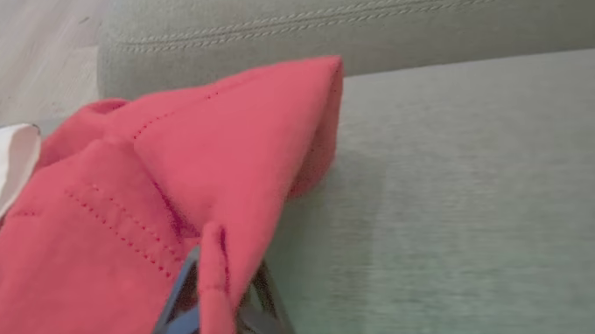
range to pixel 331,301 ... 12 cm
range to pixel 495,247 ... 13 cm
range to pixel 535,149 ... 16 cm
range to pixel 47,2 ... 126 cm
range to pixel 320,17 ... 33 cm
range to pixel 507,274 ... 12 cm
